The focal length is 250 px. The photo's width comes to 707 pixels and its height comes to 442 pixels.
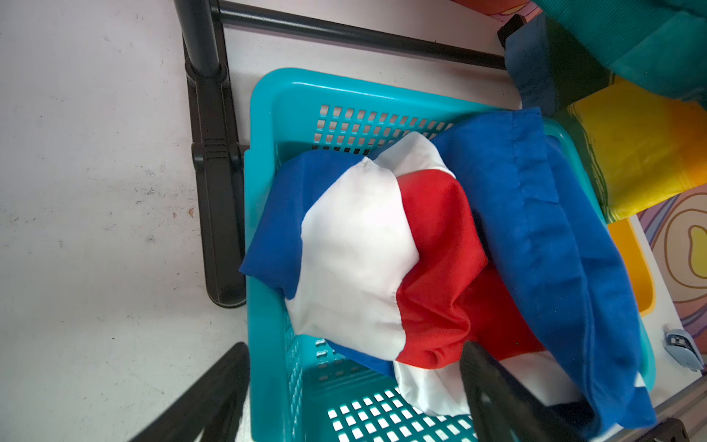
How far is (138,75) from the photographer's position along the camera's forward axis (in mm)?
234

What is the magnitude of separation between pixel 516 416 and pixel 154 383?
0.230 m

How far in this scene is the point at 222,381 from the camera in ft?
0.255

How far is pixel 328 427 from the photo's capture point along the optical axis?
0.187 m

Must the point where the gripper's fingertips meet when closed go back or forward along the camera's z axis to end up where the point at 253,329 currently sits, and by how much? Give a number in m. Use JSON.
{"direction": "forward", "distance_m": 0.027}

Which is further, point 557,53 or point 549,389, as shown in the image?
point 557,53

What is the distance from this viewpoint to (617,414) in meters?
0.112

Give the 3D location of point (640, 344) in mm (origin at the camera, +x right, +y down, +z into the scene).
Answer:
(154, 65, 134)

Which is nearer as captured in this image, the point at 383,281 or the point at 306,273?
the point at 306,273

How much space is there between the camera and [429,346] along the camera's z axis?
0.514 feet

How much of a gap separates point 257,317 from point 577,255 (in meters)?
0.171

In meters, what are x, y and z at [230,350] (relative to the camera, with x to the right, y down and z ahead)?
(-0.044, 0.044, 0.087)

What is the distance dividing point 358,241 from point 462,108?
15.8cm

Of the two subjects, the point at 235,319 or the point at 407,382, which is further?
the point at 235,319

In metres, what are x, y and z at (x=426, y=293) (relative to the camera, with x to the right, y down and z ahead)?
(0.049, 0.048, 0.168)

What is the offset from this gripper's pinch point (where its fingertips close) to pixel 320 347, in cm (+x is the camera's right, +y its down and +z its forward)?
(-3.2, 6.1, 13.3)

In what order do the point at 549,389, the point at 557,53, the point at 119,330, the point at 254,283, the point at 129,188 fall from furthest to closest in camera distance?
the point at 557,53 > the point at 129,188 > the point at 119,330 > the point at 549,389 > the point at 254,283

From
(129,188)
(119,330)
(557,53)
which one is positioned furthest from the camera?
(557,53)

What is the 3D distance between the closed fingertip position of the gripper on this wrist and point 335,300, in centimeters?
5.5

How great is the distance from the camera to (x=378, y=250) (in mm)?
170

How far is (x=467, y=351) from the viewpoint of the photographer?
0.090 meters

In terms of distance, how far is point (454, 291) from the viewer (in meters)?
0.155

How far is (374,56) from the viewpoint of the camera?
36.0cm

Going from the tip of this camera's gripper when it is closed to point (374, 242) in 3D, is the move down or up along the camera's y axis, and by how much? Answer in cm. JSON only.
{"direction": "up", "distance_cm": 3.4}

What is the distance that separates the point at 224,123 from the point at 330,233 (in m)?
0.141

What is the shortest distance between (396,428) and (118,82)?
36.3cm

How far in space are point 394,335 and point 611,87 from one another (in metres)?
0.349
